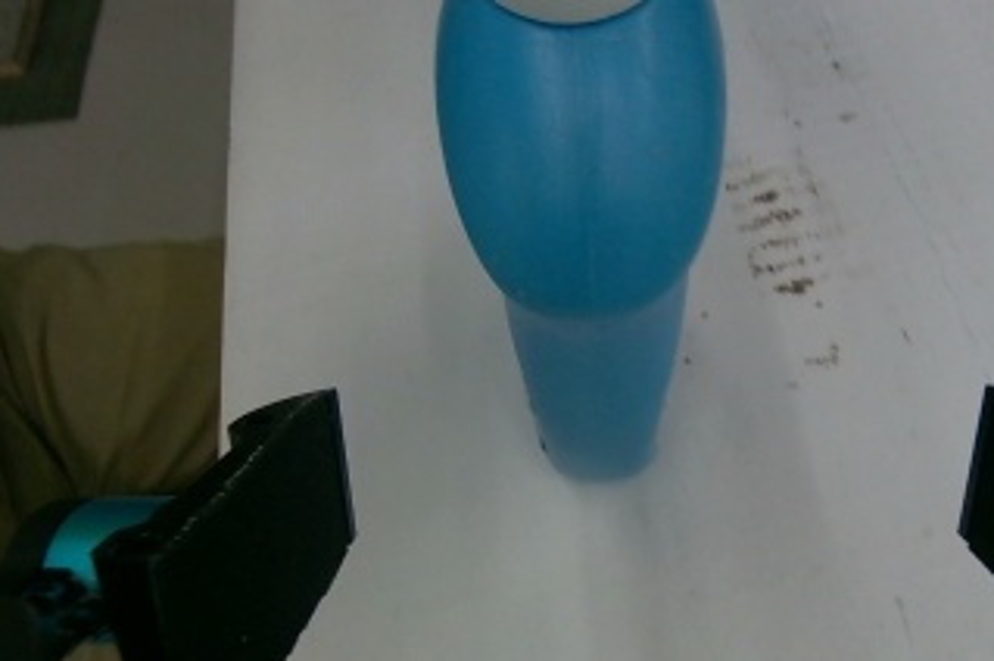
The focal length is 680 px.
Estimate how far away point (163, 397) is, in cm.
43.2
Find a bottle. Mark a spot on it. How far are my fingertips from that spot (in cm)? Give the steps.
Where the fingertips would meet: pixel (635, 412), depth ≈ 11.2 cm
Bottle: pixel (581, 82), depth ≈ 10.6 cm
Ahead = object depth - fingertip depth = 10.6 - 11.2 = -0.6 cm
Right of the fingertips ≈ -0.9 cm
Down from the fingertips ≈ -5.2 cm
Straight-line distance = √(ahead² + right² + down²) = √((-0.6)² + (-0.9)² + (-5.2)²) = 5.3 cm
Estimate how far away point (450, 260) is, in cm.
29.3
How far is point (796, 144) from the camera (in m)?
0.309
